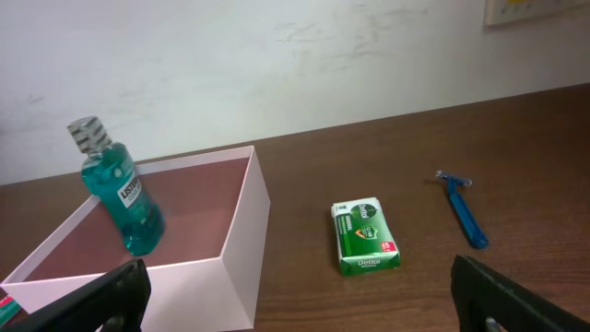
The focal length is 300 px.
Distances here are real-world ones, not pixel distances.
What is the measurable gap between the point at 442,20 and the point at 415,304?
494mm

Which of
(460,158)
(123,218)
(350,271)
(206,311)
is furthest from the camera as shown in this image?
(460,158)

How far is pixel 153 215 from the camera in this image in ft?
1.26

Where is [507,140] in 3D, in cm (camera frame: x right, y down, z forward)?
(33.0, -3.7, 45.5)

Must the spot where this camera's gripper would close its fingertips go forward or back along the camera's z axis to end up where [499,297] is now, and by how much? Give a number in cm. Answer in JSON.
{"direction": "back", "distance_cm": 2.6}

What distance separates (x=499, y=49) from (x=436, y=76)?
11.7 centimetres

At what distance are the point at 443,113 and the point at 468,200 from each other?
27.7 cm

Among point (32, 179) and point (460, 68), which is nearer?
point (460, 68)

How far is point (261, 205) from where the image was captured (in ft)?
1.21

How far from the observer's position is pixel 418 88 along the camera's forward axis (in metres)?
0.59

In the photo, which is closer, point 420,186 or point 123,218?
point 123,218

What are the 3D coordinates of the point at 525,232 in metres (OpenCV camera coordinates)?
(0.236, 0.069, 0.299)

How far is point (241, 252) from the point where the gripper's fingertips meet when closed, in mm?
181

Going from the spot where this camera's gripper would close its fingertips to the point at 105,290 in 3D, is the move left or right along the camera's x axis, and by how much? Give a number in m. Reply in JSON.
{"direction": "left", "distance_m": 0.048}

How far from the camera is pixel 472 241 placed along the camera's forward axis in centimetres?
29.8

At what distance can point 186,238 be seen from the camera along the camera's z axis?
398 mm

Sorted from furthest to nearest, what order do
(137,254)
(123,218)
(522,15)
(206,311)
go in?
(522,15)
(137,254)
(123,218)
(206,311)

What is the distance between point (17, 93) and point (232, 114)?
0.44 meters

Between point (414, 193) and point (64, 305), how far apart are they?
15.10 inches

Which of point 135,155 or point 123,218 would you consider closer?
point 123,218

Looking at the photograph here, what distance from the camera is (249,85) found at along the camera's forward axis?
1.941 ft

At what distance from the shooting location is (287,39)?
549 mm

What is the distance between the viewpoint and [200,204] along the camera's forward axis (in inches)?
17.09

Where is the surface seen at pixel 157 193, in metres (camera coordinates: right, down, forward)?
(-0.192, 0.040, 0.423)

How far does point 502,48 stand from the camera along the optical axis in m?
0.55

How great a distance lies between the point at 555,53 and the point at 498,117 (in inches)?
7.12

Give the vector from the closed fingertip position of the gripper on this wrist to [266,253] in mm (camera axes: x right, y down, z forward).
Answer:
(-29, 67, 250)
